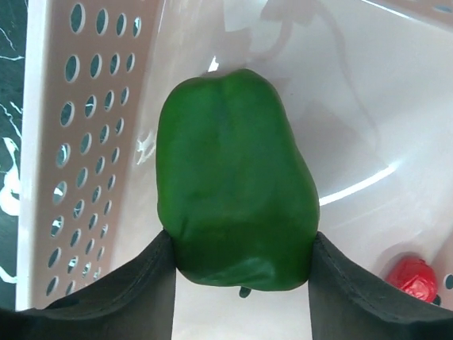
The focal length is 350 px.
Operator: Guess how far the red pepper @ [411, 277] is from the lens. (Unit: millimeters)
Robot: About 199 millimeters.
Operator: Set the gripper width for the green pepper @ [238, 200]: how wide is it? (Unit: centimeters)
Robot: That'd be about 5.9 centimeters.
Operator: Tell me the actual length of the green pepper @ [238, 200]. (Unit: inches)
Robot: I'd guess 3.3 inches.
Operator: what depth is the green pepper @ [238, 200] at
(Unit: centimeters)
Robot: I'd say 12.5 centimeters.
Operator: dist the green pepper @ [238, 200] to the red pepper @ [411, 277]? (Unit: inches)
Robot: Around 5.2 inches.
